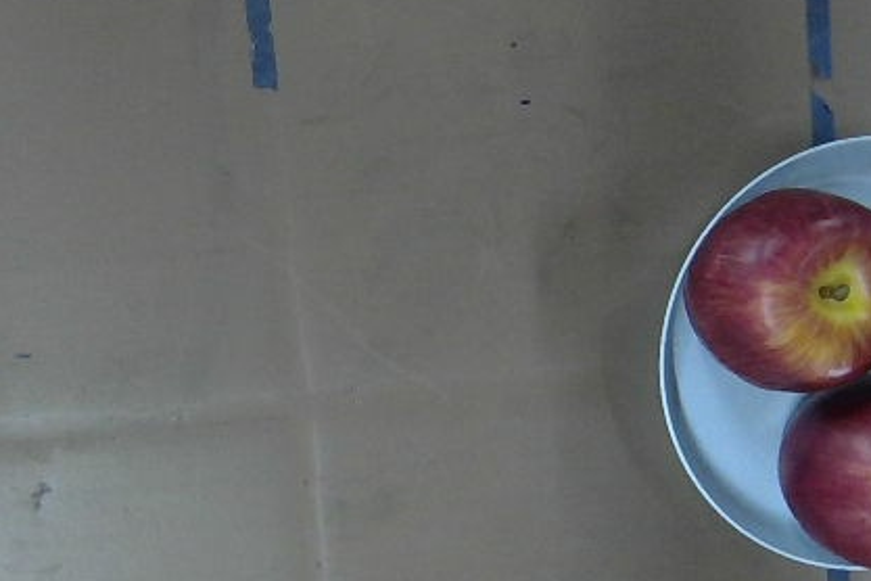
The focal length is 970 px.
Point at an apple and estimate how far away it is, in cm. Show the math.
Position in the image: (796, 283)
Edge pixels: (753, 380), (836, 198)
Size in the image = sqrt((836 - 753)^2 + (380 - 198)^2) = 200 px
True size ≈ 7.2 cm
Distance = focal length * true size / size in the image = 970 * 7.2 / 200 = 34.9 cm
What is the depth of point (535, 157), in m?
0.408
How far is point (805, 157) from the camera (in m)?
0.392
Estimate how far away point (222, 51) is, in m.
0.399
